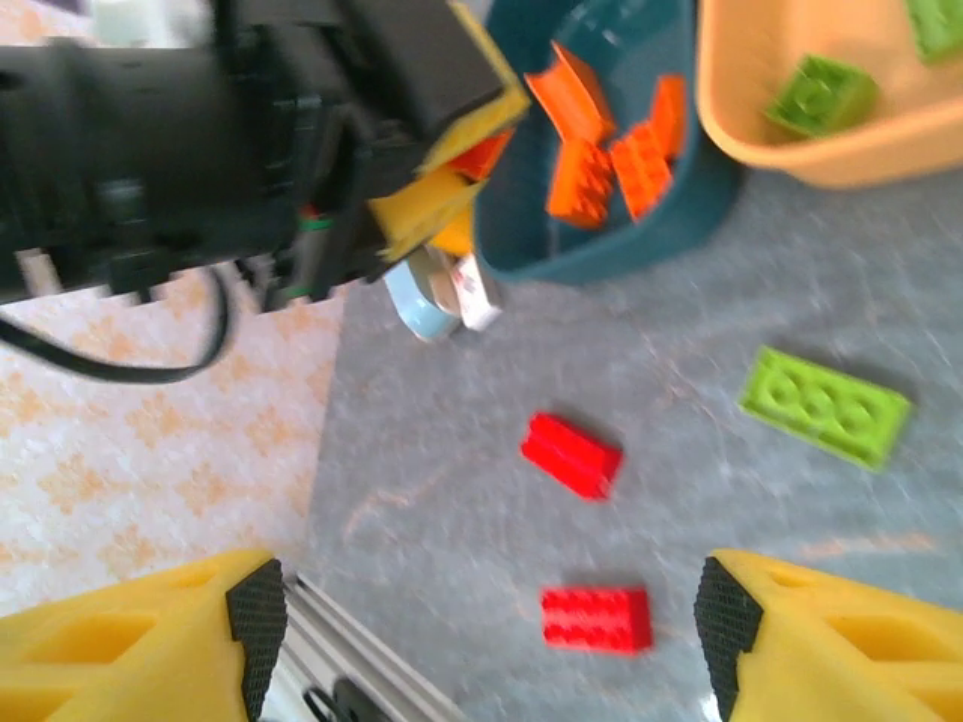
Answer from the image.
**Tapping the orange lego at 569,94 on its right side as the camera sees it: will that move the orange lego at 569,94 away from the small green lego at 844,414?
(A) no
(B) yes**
B

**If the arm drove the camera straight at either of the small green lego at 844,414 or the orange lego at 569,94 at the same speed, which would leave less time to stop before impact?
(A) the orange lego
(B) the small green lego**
B

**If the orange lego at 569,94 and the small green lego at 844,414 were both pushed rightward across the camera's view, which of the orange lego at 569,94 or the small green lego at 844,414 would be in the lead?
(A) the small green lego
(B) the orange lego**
A

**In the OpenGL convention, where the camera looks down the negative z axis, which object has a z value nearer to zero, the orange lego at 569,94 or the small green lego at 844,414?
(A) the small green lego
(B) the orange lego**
A

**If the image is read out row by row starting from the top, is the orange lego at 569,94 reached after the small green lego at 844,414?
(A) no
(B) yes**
A

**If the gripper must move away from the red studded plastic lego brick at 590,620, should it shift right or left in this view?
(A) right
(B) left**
B

